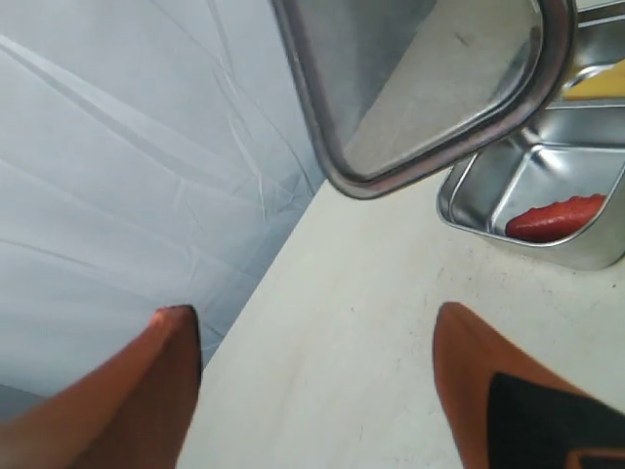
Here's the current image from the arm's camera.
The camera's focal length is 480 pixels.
true distance the spot at pixel column 163, row 122 to the spot at pixel column 557, row 328: 539mm
line length the spot at pixel column 20, row 168 to the spot at pixel column 232, row 41: 322mm
distance between the spot at pixel column 74, row 184 and the spot at pixel column 87, row 177: 18mm
closer to camera (the spot at pixel column 163, row 122 vs the spot at pixel column 557, row 328): the spot at pixel column 557, row 328
